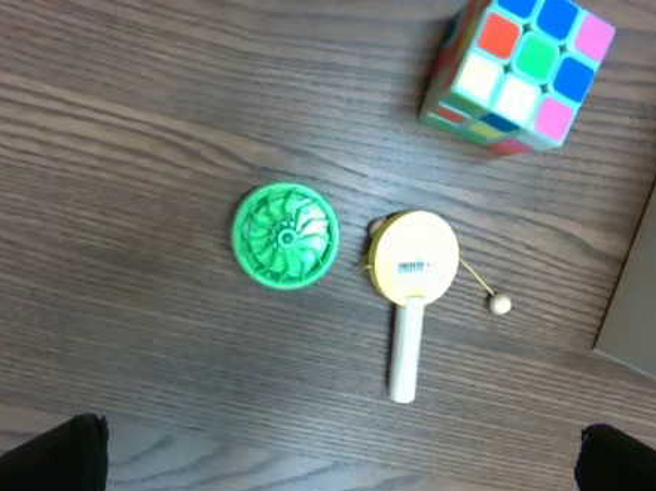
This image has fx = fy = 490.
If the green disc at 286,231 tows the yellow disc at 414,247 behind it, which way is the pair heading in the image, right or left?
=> left
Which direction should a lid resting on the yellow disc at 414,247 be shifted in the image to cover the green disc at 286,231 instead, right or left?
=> left
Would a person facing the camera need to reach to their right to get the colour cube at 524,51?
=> no
